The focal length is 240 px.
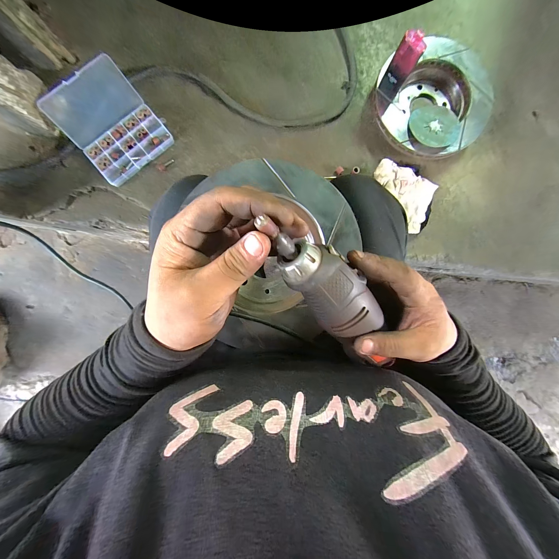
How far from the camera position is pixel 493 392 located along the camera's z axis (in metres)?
0.239

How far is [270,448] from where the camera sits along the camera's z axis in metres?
0.137

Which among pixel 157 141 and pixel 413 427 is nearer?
pixel 413 427

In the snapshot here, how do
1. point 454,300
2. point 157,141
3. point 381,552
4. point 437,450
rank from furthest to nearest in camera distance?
point 454,300 > point 157,141 > point 437,450 > point 381,552

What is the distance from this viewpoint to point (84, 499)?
0.134 meters

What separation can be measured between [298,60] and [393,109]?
9.82 inches

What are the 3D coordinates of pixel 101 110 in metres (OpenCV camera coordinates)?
(-0.382, -0.364, 0.506)

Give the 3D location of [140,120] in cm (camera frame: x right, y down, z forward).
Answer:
(-30.6, -34.9, 51.6)

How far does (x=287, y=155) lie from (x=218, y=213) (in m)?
0.503

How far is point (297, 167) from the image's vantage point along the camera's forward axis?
12.96 inches

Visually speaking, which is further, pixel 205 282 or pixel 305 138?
pixel 305 138

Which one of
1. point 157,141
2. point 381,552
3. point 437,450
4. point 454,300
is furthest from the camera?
point 454,300

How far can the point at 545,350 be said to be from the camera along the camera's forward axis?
79.5 cm

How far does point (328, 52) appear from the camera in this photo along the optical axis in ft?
1.806

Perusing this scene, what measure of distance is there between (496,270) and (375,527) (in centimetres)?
66.7

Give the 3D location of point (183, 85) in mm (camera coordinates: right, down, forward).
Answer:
(-221, -444, 539)

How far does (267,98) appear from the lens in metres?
0.550

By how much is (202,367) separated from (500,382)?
1005mm

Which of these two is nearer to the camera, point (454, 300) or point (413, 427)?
point (413, 427)

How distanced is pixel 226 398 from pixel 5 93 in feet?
2.176

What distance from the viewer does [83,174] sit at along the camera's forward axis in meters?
0.529

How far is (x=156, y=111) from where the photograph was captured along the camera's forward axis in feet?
1.712

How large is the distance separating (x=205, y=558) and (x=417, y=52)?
0.691 metres
